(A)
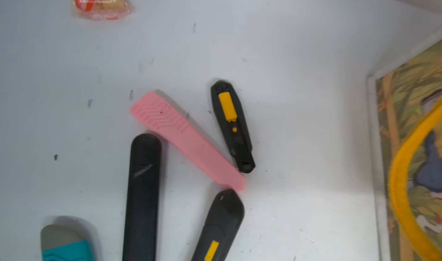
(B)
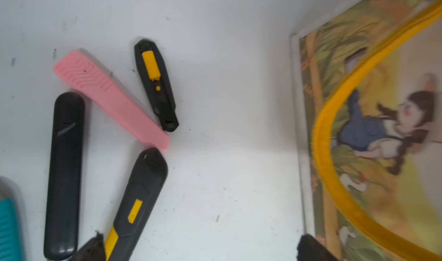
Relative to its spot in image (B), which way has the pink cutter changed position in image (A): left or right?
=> Right.
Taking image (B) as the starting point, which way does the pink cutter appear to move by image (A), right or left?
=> Right.
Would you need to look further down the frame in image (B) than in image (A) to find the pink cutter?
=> No.
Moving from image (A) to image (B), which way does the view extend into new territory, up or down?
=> Down.
